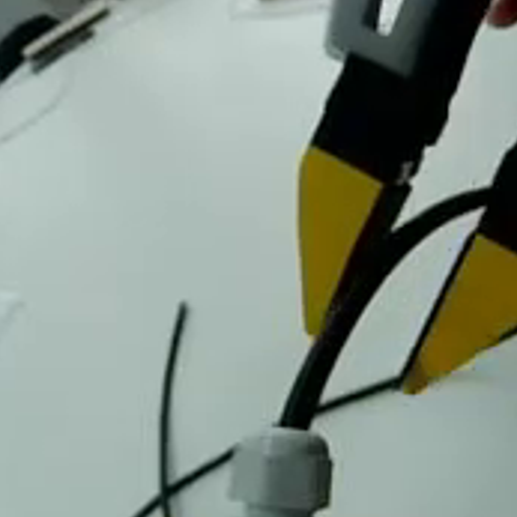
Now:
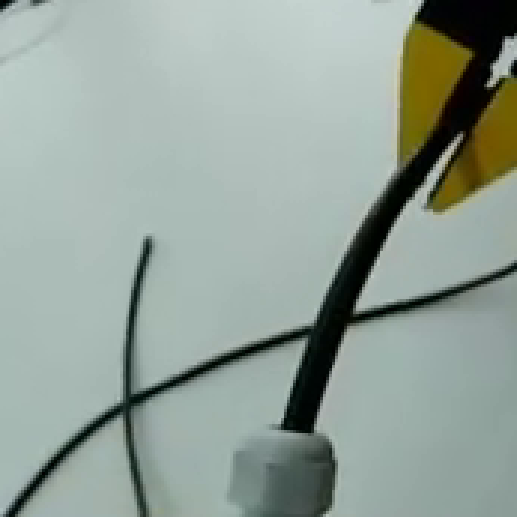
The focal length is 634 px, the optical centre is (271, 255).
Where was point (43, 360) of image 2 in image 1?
[90, 444]
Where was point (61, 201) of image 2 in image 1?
[87, 280]
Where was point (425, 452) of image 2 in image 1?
[466, 502]
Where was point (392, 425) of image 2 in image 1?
[432, 479]
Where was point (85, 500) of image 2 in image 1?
out of view
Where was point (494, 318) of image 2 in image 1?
out of view
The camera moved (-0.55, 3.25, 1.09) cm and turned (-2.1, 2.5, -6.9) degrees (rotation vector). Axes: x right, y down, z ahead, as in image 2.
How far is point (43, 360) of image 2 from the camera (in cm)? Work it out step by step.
Match in image 1: (90, 444)
Lens distortion: too large to triangulate
Depth by eye: about 45.9 cm
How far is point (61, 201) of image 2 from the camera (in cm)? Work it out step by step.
Match in image 1: (87, 280)
Lens distortion: too large to triangulate
Depth by eye: about 60.7 cm
